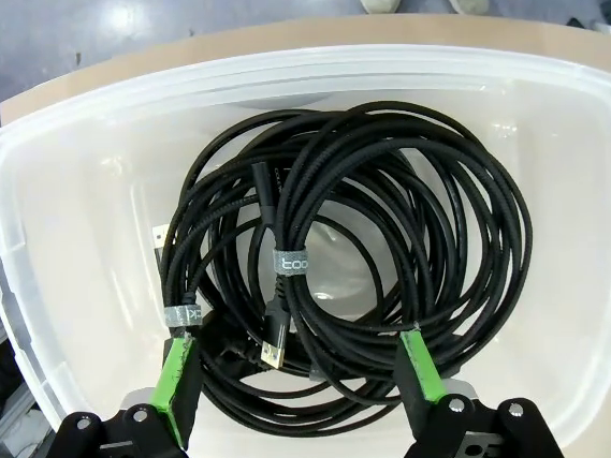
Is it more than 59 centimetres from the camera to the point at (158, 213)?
No.
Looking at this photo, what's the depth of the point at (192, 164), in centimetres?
The camera is 21.9 centimetres from the point at (192, 164).
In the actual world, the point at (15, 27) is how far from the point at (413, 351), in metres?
1.670 metres or so.
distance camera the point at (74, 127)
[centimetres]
Depth: 16.5 centimetres.
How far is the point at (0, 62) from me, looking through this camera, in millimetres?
1076 millimetres or so.
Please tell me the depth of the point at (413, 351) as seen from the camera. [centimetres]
Its depth is about 12.1 centimetres.
